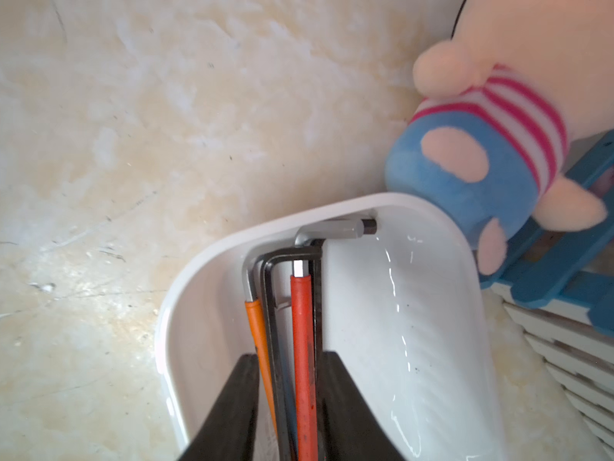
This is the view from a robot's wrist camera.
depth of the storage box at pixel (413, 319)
19.6 cm.
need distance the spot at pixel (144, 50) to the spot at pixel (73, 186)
9.3 cm.
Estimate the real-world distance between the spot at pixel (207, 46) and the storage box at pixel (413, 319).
22.7 cm.
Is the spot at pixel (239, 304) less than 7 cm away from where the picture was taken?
No.
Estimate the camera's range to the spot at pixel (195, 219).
16.9 cm.
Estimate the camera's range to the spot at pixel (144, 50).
15.6 cm.
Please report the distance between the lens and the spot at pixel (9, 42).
13.9 cm.
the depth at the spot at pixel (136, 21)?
15.4 cm.
